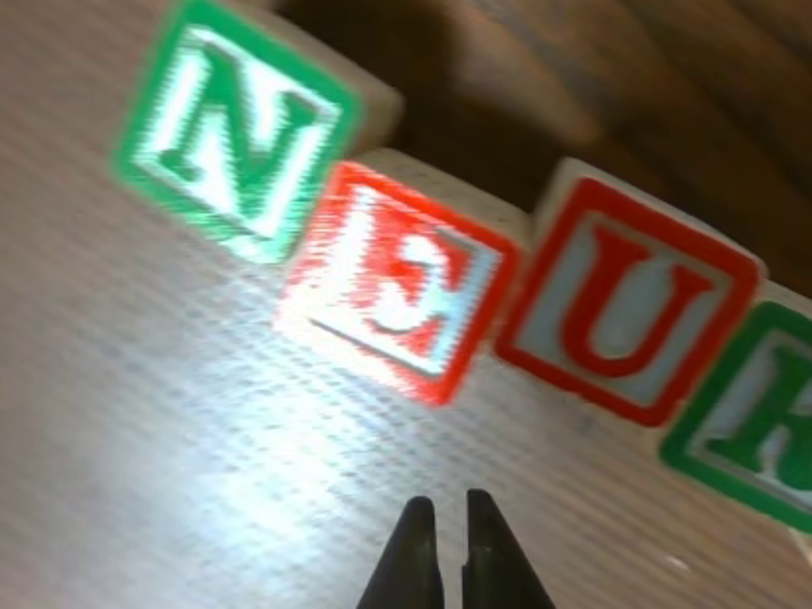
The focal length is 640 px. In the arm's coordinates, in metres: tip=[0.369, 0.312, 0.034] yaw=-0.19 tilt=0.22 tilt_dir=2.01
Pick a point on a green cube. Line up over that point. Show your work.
Green cube: at (805, 414)
Where the gripper would land: (458, 432)
Gap right in the image ≈ 0.053 m
Gap up in the image ≈ 0.020 m
Image right, in the arm's axes = (cos(yaw), sin(yaw)) = (cos(-0.19), sin(-0.19)) = (0.982, -0.189)
Image up, in the arm's axes = (-sin(yaw), cos(yaw)) = (0.189, 0.982)
Move = gap right × image right + gap up × image up = 0.053 × (0.982, -0.189) + 0.020 × (0.189, 0.982) = (0.056, 0.010) m
New position = tip + move = (0.369, 0.312) + (0.056, 0.010) = (0.425, 0.322) m
Distance to move = √(0.056² + 0.010²) = 0.057 m
Already lined up (within 0.02 m)? 0.057 ≥ 0.02, so no
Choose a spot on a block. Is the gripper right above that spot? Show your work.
Block: at (255, 105)
Where the gripper would land: (458, 432)
Gap right in the image ≈ -0.025 m
Gap up in the image ≈ 0.062 m
Image right, in the arm's axes = (cos(yaw), sin(yaw)) = (cos(-0.19), sin(-0.19)) = (0.982, -0.189)
Image up, in the arm's axes = (-sin(yaw), cos(yaw)) = (0.189, 0.982)
Move = gap right × image right + gap up × image up = -0.025 × (0.982, -0.189) + 0.062 × (0.189, 0.982) = (-0.013, 0.066) m
New position = tip + move = (0.369, 0.312) + (-0.013, 0.066) = (0.356, 0.378) m
Distance to move = √((-0.013)² + 0.066²) = 0.067 m
Lined up (within 0.02 m)? 0.067 ≥ 0.02, so no
